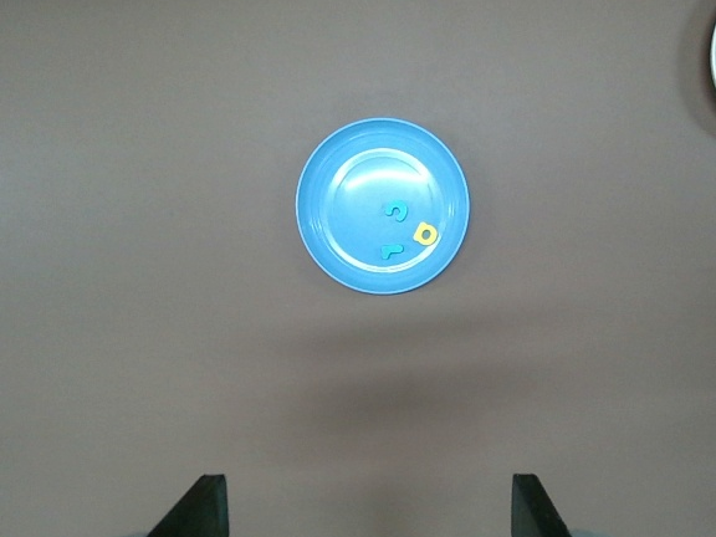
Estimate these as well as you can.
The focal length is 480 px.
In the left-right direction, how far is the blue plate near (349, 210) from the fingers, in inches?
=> It's 2.0 inches to the left.
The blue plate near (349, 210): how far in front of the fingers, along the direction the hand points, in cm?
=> 41.5 centimeters more.
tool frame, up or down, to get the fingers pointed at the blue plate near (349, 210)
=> It's up in the gripper's frame.
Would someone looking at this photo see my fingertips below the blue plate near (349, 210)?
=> Yes.
